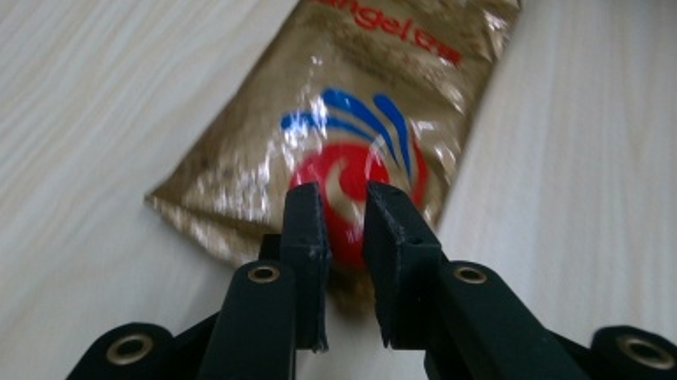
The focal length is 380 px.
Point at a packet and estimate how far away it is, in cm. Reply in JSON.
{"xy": [349, 109], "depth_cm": 13.0}
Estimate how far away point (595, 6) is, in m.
0.203
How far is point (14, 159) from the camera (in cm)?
13.9
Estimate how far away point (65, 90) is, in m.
0.153
